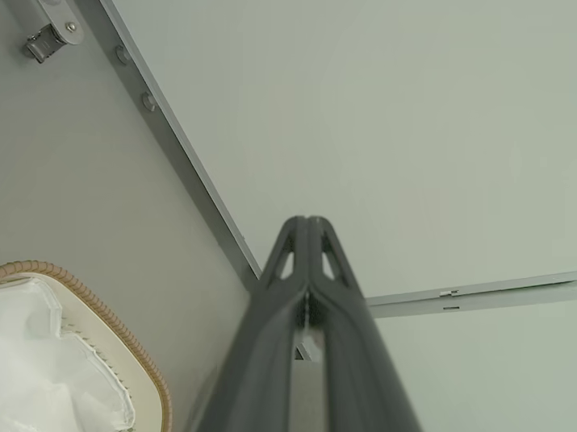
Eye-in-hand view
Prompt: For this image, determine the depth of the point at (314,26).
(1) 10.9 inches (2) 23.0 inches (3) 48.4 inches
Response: (2)

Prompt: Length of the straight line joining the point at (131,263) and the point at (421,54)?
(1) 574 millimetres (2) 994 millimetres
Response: (1)

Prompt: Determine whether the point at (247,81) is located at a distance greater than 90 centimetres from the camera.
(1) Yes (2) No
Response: (2)

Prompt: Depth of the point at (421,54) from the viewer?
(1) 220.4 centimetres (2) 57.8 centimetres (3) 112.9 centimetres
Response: (2)

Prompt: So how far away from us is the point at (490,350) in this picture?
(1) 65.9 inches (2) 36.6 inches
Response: (2)

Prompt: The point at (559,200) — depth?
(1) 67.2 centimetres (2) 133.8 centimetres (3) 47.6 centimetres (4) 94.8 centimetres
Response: (1)

